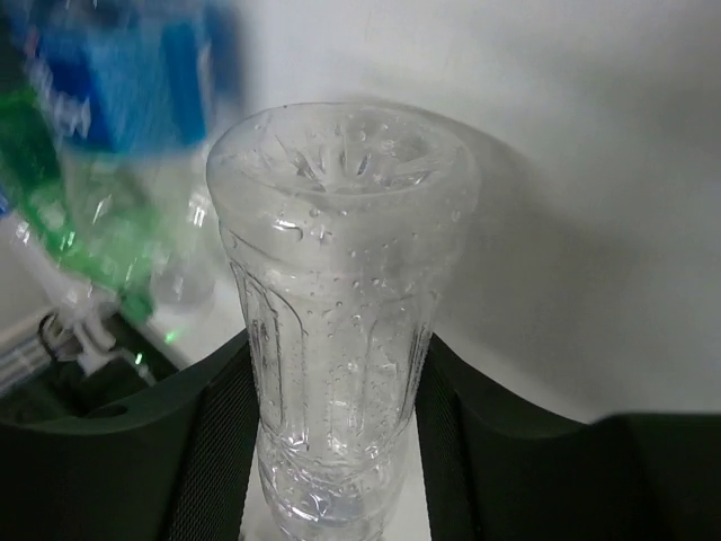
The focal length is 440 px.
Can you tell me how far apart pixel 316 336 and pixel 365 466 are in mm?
51

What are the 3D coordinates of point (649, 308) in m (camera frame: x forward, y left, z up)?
(0.118, -0.078, -0.008)

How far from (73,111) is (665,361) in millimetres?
189

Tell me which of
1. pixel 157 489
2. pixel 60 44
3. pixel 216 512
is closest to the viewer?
pixel 157 489

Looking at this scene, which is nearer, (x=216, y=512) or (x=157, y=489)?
(x=157, y=489)

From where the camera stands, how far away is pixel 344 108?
0.448 ft

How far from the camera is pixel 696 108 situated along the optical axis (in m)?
0.09

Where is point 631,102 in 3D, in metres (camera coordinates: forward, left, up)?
(0.096, -0.060, 0.039)

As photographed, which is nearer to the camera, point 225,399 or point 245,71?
point 225,399

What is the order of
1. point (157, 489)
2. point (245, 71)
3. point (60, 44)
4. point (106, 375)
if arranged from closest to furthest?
point (157, 489), point (60, 44), point (245, 71), point (106, 375)

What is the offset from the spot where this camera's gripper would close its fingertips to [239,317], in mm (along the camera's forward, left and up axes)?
(137, 72, -9)

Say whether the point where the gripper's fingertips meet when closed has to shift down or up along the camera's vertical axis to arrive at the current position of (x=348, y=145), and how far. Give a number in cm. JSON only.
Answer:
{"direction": "up", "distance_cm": 5.2}

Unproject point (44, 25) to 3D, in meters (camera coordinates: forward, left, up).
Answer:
(0.120, 0.087, 0.069)

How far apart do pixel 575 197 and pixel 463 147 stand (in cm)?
3.3

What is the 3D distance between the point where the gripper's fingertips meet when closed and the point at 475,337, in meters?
0.05

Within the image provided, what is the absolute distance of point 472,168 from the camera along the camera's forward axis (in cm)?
12.4

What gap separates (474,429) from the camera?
0.06 m

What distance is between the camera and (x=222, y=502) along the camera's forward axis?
0.291 ft

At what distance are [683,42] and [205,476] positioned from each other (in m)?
0.12

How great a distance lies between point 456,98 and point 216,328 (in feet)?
0.83

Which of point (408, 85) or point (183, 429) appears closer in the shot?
point (183, 429)

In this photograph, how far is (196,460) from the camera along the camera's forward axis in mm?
75

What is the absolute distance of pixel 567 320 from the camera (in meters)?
0.14

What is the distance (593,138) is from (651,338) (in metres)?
0.06

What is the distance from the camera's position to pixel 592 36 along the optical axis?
0.309 ft

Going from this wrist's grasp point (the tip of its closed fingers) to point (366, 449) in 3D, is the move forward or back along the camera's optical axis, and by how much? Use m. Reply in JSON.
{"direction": "back", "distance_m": 0.023}

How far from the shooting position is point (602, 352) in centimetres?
13.4
